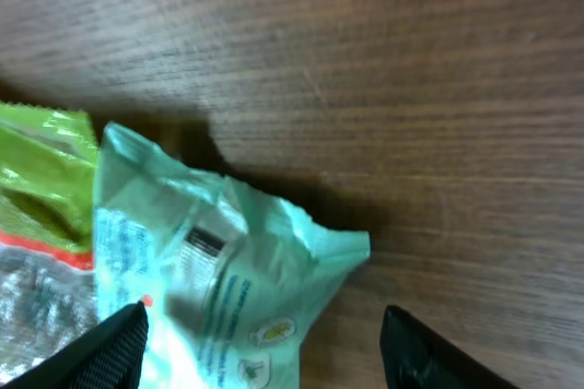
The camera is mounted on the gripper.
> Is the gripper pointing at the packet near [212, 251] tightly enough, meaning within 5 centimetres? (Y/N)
Y
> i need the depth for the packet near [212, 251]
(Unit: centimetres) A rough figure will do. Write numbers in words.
nine centimetres
